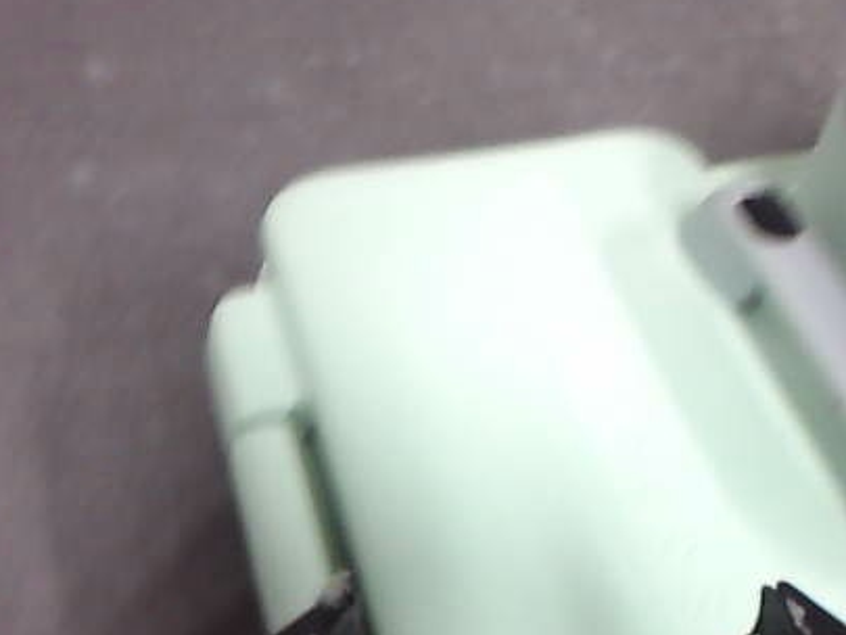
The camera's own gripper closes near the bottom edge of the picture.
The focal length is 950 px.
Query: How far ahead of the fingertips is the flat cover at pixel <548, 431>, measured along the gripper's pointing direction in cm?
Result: approximately 15.1 centimeters
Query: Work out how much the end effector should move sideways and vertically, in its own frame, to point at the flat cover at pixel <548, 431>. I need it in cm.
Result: left by 0.5 centimeters, down by 3.8 centimeters
